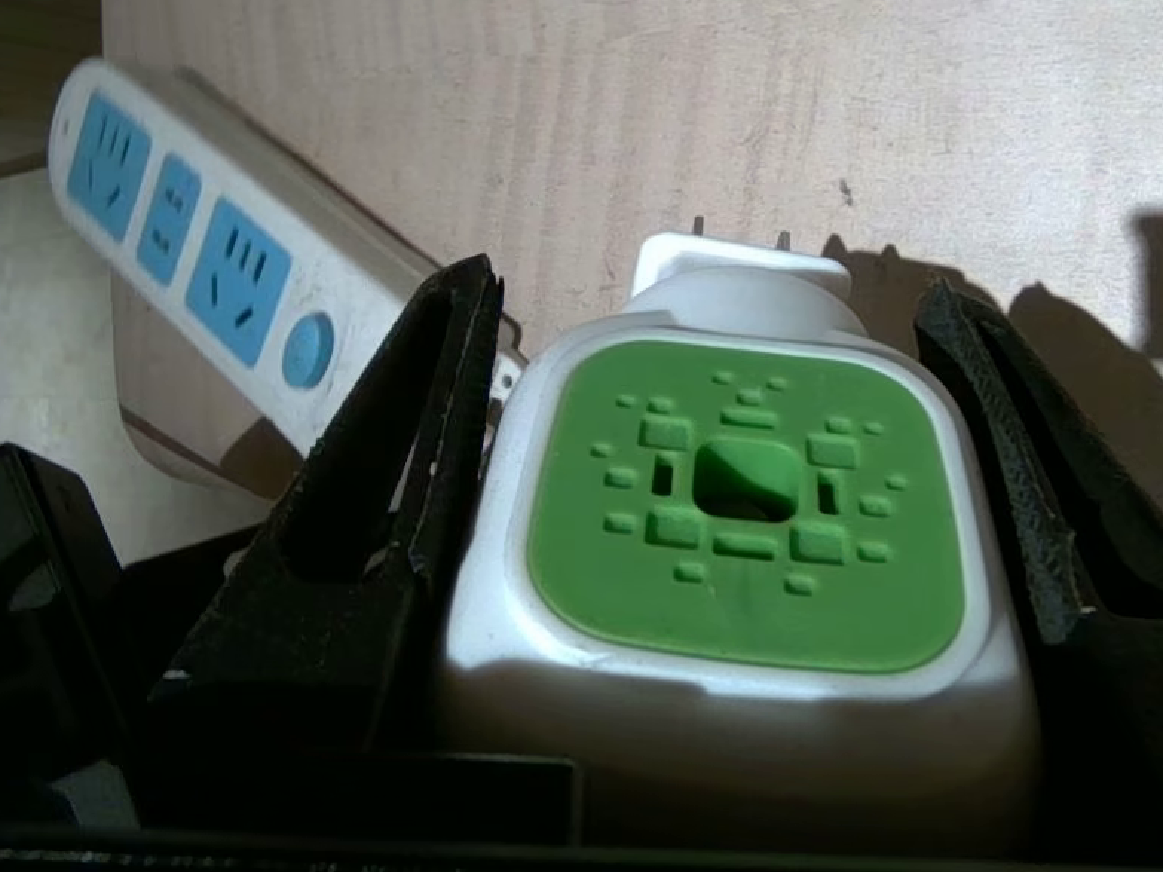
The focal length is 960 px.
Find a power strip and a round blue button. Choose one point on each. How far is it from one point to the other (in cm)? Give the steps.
Power strip: pixel (256, 257), depth ≈ 25.3 cm
Round blue button: pixel (308, 342), depth ≈ 24.2 cm
Gap across the image ≈ 2.9 cm
Depth gap = 25.3 − 24.2 = 1.1 cm
Distance = √(gap across the image² + depth gap²) = √(2.9² + 1.1²) = 3.1 cm
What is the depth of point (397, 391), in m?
0.093
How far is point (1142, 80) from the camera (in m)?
0.160
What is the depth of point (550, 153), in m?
0.229
